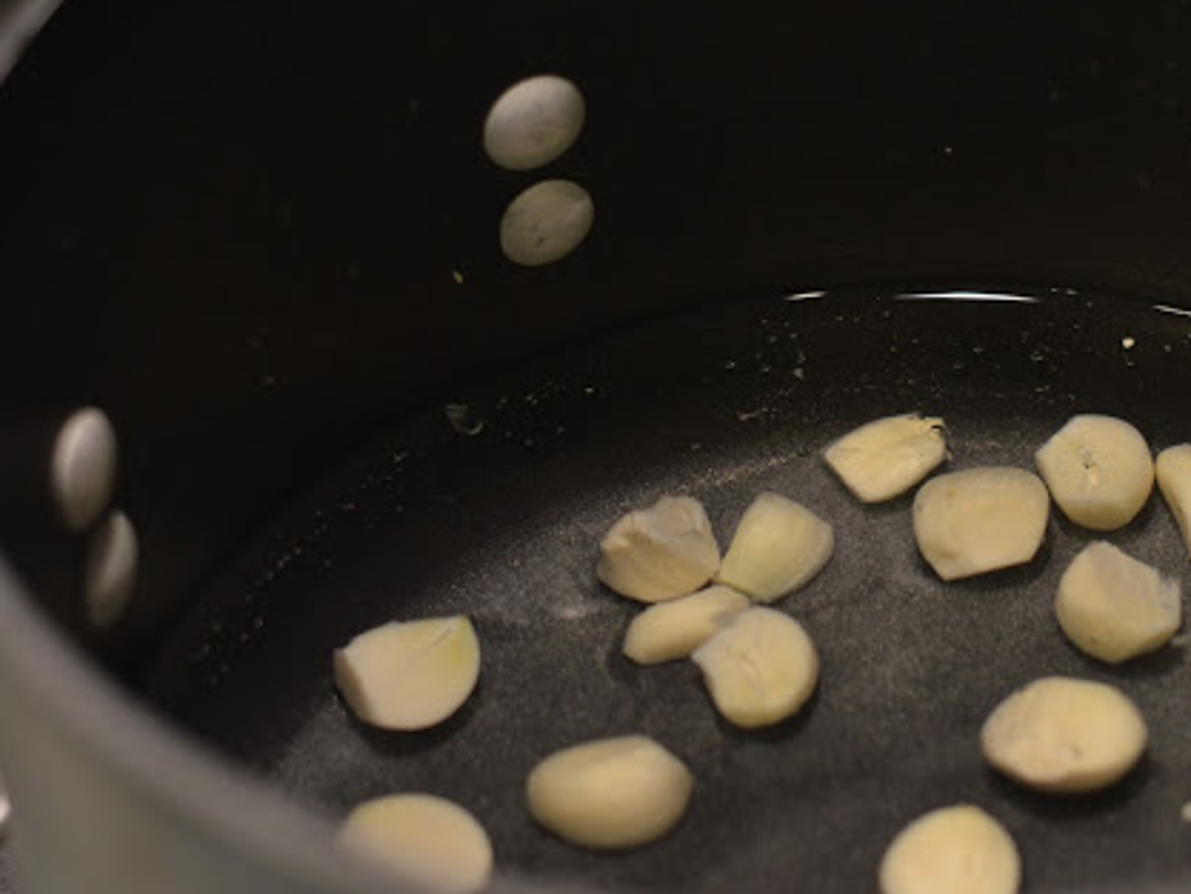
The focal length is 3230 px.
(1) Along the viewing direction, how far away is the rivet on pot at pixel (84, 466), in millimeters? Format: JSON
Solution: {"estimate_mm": 428}
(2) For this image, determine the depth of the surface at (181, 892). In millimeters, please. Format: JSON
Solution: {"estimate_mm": 313}
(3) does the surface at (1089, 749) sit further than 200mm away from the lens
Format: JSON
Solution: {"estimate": true}
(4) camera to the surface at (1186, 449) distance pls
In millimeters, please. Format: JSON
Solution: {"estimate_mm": 490}
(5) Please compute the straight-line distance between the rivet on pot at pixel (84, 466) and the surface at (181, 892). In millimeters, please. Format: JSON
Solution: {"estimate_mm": 127}
